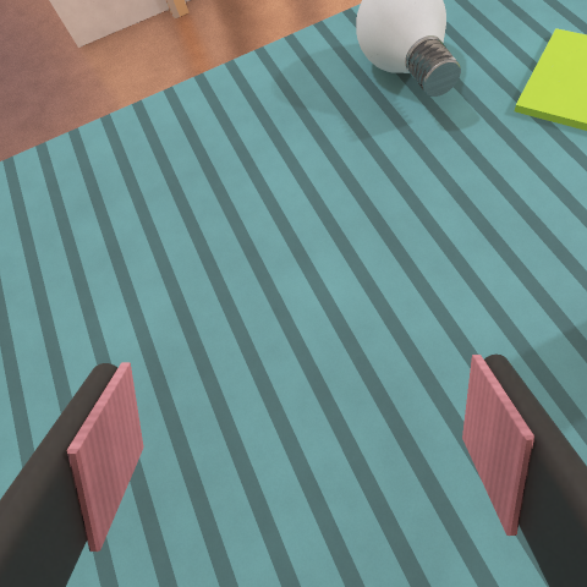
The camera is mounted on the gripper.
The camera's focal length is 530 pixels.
**Question:** What does the arm have to do, in the gripper's frame, to bring its fingertips to the bulb at [409, 40]?
**Answer:** right: 6.8 cm, up: 8.8 cm, forward: 25.7 cm

**Question:** What does the arm have to do, in the gripper's frame, to bring its fingertips to the spot at pixel [197, 450]?
**Answer:** left: 5.4 cm, down: 10.6 cm, forward: 11.9 cm

**Question:** What does the arm have to do, in the gripper's frame, to bring its fingertips to the spot at pixel [346, 159]?
**Answer:** right: 3.0 cm, up: 1.9 cm, forward: 24.8 cm

**Question:** How far am I from the spot at pixel [279, 242], measured at the fingertips?
**Answer:** 20.9 cm

